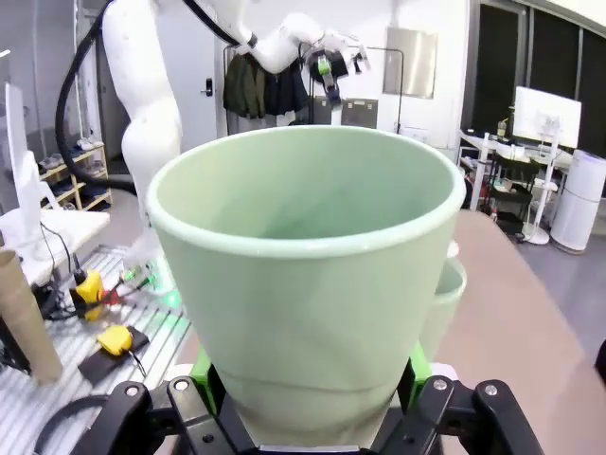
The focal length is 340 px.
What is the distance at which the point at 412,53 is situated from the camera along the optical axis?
11.408 feet

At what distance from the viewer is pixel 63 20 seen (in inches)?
86.56

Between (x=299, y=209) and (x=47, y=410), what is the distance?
619 mm

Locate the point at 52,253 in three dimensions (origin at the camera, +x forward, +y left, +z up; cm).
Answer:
(75.3, 67.7, -4.0)

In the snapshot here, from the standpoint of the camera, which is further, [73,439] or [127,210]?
[127,210]

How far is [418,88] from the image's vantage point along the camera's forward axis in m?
3.65

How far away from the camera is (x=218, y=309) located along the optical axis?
0.228ft

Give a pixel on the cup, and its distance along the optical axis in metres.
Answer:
[308, 284], 0.060 metres

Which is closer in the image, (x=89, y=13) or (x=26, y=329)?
(x=26, y=329)

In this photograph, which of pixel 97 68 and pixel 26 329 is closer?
pixel 26 329

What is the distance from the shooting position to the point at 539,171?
8.356 ft

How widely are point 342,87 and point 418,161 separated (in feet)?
13.35

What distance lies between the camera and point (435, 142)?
3.90 metres

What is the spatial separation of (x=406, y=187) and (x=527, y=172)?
9.730 feet

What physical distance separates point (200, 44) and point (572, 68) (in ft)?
15.92

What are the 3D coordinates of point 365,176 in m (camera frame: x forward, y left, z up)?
(0.117, -0.021, 0.022)

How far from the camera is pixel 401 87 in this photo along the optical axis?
144.43 inches

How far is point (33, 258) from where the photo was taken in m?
0.72
